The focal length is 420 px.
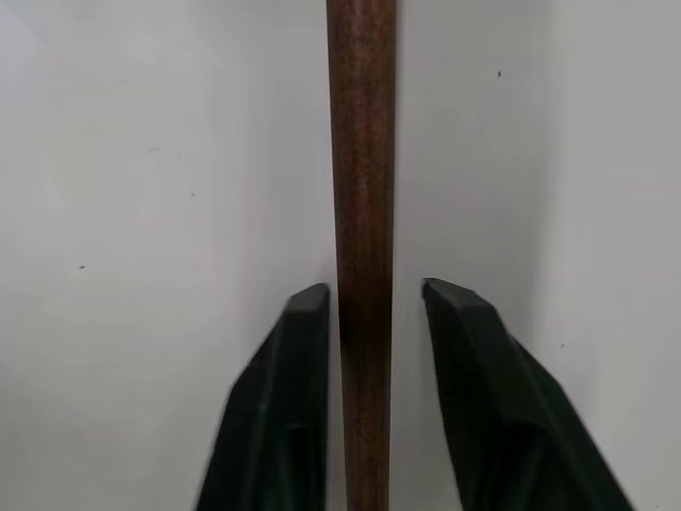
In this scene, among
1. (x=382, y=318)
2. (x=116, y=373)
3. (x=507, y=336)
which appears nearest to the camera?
(x=507, y=336)

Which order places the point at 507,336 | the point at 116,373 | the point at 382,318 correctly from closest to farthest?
the point at 507,336 → the point at 382,318 → the point at 116,373

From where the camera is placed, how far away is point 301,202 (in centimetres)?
10.6

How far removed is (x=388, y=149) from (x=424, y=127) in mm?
26

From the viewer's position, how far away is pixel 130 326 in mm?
114

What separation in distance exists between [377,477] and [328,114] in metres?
0.09

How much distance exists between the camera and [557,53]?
10.2 cm

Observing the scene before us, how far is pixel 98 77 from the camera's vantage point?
99 mm

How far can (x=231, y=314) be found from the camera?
0.11m

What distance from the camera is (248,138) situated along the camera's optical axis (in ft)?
0.34

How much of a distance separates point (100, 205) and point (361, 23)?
7.8 cm

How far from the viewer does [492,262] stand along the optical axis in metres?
0.11

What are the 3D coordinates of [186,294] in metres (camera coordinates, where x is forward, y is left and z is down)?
(0.112, 0.040, 0.011)

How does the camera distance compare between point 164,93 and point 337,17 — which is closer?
point 337,17

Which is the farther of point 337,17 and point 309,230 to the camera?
point 309,230

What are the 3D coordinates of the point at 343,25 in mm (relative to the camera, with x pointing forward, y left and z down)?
(73, -1, -40)

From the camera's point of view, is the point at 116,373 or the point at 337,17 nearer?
the point at 337,17

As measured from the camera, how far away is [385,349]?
95 millimetres

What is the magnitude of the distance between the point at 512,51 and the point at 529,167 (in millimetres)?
28

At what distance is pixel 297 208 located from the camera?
106 mm

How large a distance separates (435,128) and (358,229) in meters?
0.04

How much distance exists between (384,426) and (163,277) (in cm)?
6.8

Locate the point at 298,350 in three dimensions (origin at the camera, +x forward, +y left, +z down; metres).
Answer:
(0.071, 0.006, 0.016)
